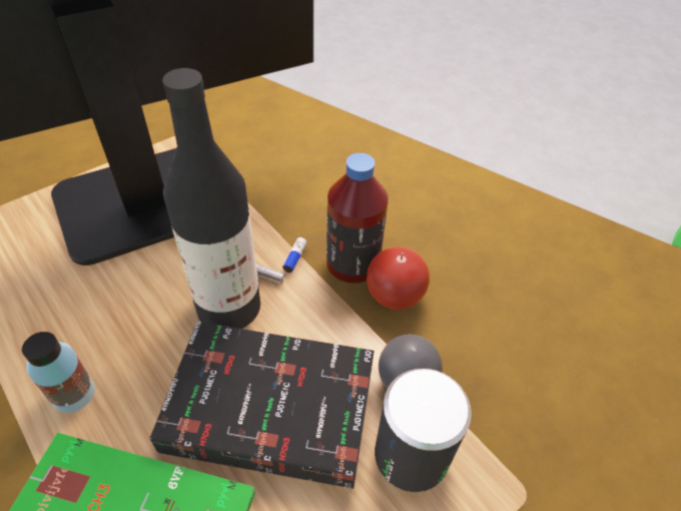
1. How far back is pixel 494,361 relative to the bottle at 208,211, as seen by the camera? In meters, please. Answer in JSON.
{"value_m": 0.129}
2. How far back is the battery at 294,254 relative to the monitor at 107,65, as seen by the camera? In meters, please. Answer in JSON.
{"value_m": 0.109}
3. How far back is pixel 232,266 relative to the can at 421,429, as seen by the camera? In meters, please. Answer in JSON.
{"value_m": 0.105}
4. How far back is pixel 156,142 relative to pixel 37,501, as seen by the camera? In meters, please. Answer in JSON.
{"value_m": 0.364}
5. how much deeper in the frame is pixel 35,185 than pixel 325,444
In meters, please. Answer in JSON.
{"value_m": 0.270}
